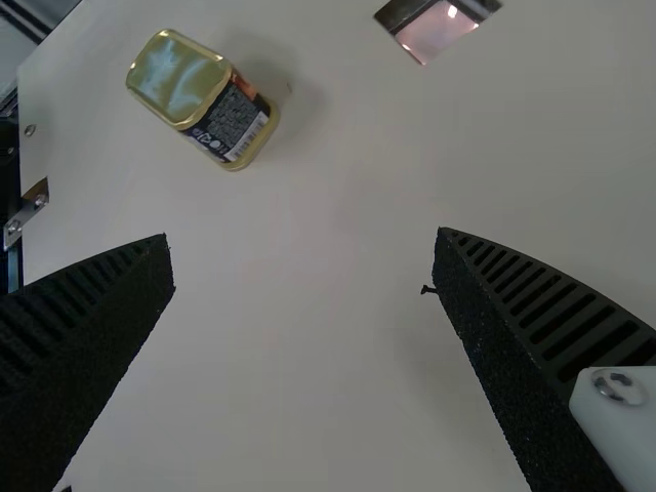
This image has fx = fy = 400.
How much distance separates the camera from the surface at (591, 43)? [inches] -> I'd say 7.3 in.
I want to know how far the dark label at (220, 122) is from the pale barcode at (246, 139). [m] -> They're about 0.023 m apart.
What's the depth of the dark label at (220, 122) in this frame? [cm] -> Approximately 23.4 cm.
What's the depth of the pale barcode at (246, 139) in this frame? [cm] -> 25.4 cm from the camera.
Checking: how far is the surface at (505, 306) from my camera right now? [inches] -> Around 3.4 in.
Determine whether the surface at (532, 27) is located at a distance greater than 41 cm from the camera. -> no
